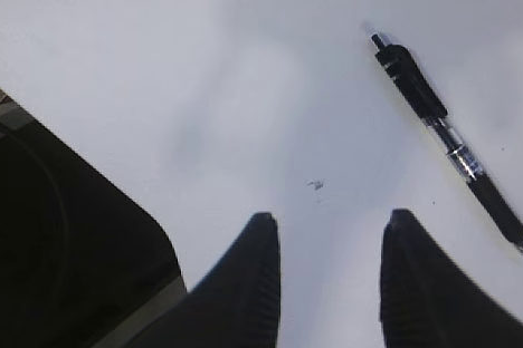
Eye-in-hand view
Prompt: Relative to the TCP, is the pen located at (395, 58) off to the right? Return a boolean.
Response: True

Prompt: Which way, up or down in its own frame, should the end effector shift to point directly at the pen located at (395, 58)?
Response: Down

